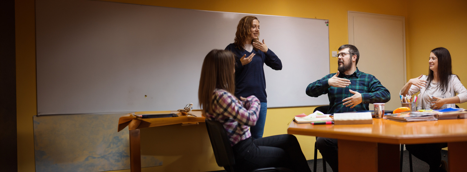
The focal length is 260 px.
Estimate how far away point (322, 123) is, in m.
1.493
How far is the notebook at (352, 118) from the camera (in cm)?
147.5
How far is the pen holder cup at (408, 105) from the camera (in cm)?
191.6
